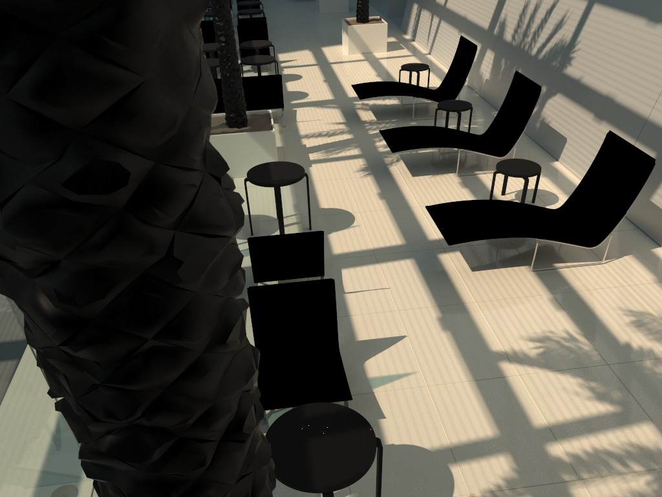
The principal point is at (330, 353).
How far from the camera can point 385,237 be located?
6.89 m

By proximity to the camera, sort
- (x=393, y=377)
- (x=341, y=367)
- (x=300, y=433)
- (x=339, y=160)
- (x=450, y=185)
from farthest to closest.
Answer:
(x=339, y=160) → (x=450, y=185) → (x=393, y=377) → (x=341, y=367) → (x=300, y=433)

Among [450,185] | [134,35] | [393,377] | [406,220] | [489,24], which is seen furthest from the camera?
[489,24]

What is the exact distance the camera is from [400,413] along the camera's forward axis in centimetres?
460

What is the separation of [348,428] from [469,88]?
413 inches

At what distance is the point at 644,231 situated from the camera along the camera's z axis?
6763mm

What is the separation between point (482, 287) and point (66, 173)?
587 cm

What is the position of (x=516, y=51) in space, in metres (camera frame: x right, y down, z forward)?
(3.27, -5.33, 9.95)

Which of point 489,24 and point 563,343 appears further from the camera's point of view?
point 489,24

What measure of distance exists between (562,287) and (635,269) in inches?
36.8

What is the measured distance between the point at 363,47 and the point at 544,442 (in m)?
13.0

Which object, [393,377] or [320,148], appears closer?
[393,377]

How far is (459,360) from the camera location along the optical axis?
5.08 metres

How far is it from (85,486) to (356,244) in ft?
13.5

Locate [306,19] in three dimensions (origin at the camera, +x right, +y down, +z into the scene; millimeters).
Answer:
(-808, -10843, 18294)

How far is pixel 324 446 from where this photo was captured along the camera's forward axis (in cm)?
335

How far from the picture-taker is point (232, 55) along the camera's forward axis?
25.5ft

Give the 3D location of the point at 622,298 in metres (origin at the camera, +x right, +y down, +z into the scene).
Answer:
(2.98, -0.57, 5.75)

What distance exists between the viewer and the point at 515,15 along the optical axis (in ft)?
33.0

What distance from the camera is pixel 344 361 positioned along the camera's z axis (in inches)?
202

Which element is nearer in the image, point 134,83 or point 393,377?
point 134,83

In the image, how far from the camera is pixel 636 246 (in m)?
6.52

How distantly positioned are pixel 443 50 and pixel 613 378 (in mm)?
11116
